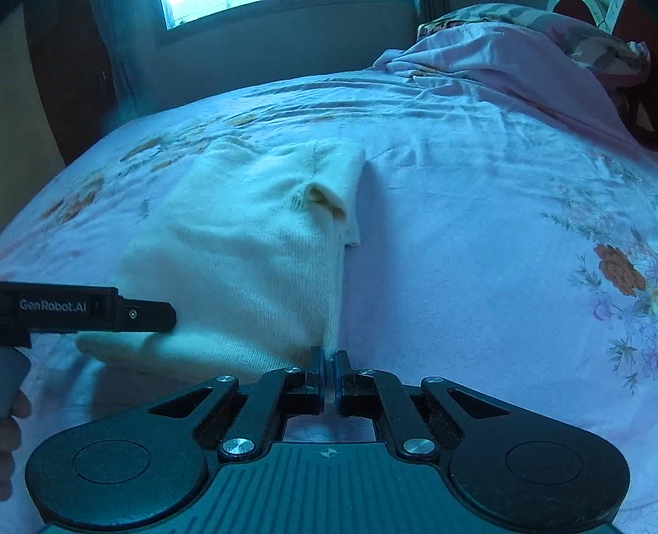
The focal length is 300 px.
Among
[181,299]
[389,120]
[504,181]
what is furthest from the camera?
[389,120]

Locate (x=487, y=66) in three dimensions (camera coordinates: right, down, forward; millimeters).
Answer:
(343, -466, 469)

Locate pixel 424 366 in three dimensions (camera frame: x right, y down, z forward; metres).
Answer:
(0.049, 0.042, 0.148)

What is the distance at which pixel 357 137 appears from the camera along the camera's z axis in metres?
0.365

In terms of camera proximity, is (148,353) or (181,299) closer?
(148,353)

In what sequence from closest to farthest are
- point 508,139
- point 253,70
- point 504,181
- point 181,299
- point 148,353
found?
point 148,353 → point 181,299 → point 504,181 → point 508,139 → point 253,70

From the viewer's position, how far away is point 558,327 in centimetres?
14.9

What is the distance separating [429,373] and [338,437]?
5.7cm

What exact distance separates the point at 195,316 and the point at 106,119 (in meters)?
2.358

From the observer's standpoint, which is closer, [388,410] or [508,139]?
[388,410]

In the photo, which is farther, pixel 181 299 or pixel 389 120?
pixel 389 120

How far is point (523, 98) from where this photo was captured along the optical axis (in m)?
0.460

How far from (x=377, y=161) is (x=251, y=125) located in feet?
1.024

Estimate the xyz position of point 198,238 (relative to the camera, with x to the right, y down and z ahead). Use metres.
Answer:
(-0.086, -0.030, 0.191)

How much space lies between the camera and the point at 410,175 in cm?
28.4

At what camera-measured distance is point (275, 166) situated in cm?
27.4

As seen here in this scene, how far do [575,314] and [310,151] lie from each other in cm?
27.1

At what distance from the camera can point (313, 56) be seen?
1399 mm

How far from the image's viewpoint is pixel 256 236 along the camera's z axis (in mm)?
180

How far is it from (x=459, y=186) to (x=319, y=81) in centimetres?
69.6

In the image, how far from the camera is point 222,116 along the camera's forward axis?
0.609 meters

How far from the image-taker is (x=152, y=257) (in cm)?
18.4

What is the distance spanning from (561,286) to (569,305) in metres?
0.017
